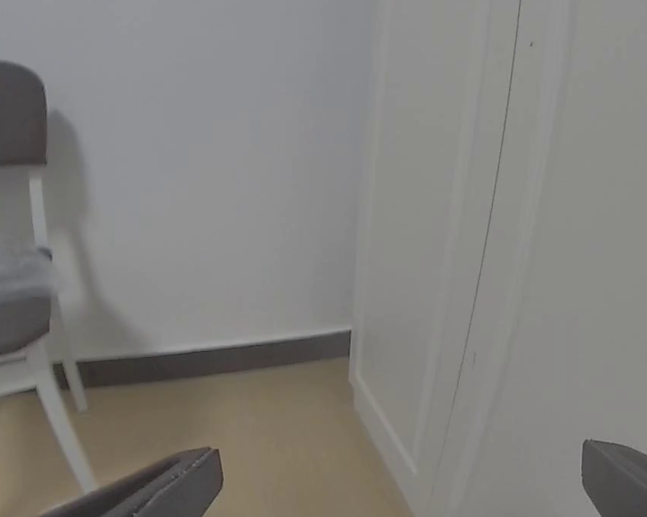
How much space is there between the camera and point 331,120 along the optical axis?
0.909 meters

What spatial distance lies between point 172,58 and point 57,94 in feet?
0.850

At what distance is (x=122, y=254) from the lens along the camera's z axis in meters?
0.896

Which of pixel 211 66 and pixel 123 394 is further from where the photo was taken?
pixel 123 394

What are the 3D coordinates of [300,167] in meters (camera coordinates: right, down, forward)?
(-0.057, -0.217, 0.934)

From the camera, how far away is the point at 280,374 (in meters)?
1.094

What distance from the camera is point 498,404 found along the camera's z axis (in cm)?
39.7

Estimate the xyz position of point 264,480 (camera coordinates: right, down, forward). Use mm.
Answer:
(-134, 453, 753)

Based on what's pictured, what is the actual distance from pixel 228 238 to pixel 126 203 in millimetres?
249

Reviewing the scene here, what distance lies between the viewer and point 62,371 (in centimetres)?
93.7

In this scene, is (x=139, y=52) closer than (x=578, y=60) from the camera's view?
No

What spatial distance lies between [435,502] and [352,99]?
33.57 inches

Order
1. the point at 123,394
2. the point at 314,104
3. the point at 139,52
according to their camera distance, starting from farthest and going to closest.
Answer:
the point at 123,394 > the point at 314,104 > the point at 139,52

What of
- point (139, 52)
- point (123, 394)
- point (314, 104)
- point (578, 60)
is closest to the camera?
point (578, 60)

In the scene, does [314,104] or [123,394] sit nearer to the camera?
[314,104]

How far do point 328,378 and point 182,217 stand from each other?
1.882ft

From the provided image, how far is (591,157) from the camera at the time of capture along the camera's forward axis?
10.25 inches

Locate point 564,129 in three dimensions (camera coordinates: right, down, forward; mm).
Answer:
(202, -112, 285)

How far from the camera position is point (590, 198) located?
0.265 metres

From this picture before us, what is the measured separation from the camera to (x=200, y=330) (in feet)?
3.352

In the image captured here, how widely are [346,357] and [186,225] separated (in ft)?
1.965

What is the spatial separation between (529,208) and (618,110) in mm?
125

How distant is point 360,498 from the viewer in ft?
2.329
